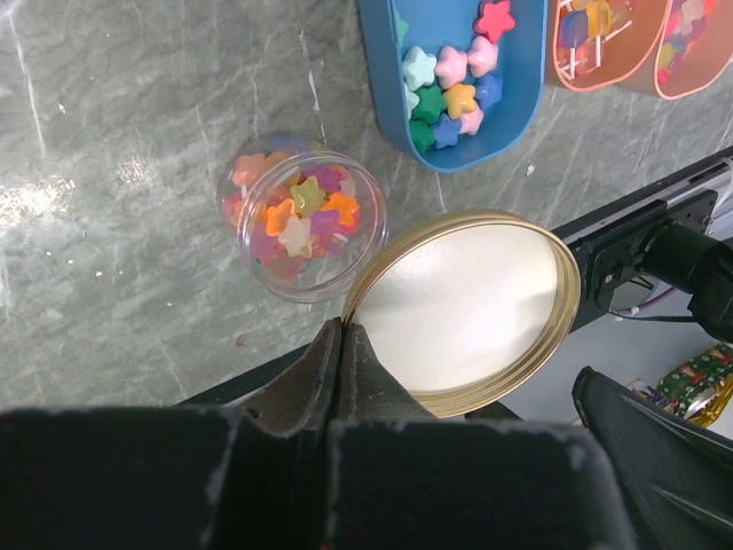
Nearer to camera: the lid at pixel <481, 308>, or the table at pixel <116, 229>?
lid
Which one is closer to the lens, the spot at pixel <175, 395> or the spot at pixel <603, 204>, in this image?
spot at pixel <175, 395>
depth of the spot at pixel <288, 214>
Use inches.
9.2
